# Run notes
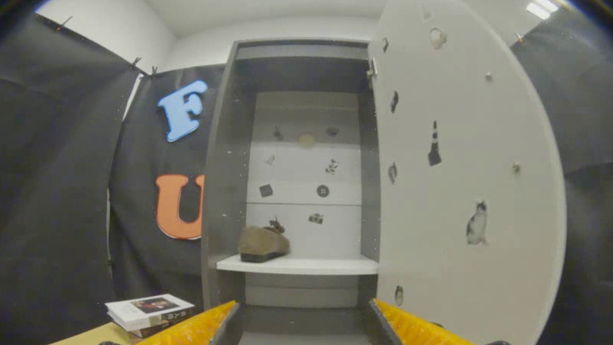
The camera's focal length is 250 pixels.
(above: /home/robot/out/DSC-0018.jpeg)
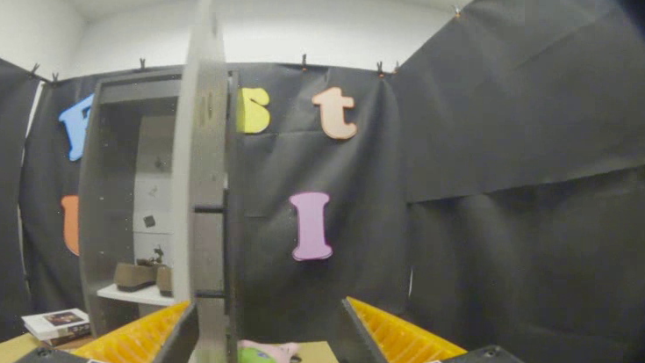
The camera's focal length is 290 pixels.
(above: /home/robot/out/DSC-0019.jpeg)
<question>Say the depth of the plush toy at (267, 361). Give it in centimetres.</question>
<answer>65.8 cm</answer>
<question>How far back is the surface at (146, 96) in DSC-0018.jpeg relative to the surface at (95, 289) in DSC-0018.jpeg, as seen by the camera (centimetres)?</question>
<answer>42.2 cm</answer>
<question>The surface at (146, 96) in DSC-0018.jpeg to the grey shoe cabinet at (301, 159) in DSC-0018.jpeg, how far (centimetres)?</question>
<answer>102.7 cm</answer>
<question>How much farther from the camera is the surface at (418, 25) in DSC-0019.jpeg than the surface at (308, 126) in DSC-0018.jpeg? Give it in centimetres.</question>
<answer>97.5 cm</answer>
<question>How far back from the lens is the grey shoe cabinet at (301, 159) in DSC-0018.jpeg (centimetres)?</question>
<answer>78.5 cm</answer>
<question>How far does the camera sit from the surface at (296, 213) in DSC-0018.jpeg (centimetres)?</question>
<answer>73.5 cm</answer>
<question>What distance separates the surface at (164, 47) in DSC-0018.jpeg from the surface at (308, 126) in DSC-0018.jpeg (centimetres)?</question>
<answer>202.8 cm</answer>
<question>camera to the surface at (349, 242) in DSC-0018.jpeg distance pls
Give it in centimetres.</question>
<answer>70.9 cm</answer>
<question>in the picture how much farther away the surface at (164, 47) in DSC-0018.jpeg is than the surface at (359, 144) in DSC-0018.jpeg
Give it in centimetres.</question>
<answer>98.3 cm</answer>
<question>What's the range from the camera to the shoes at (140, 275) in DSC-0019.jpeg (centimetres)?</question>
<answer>59.3 cm</answer>
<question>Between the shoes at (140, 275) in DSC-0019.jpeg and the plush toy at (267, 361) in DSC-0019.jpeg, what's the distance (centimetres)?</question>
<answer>45.7 cm</answer>
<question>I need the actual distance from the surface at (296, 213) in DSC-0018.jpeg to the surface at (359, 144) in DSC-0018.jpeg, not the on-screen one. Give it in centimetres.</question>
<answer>32.5 cm</answer>
